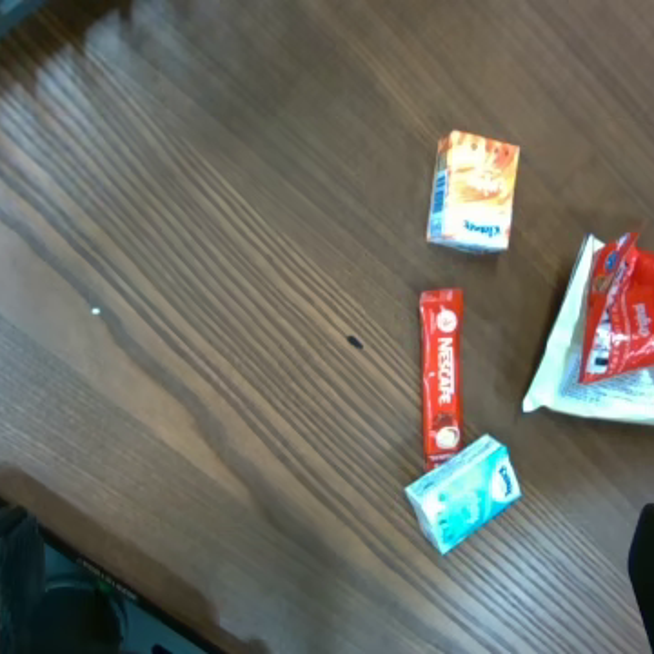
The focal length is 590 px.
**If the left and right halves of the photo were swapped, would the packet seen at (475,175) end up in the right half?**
no

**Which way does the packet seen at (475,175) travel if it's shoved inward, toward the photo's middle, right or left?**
left

